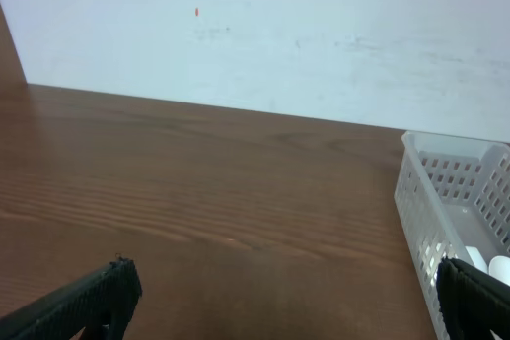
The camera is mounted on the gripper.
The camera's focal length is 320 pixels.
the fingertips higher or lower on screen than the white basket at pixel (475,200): Lower.
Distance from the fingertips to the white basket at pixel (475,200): 39.7 cm.
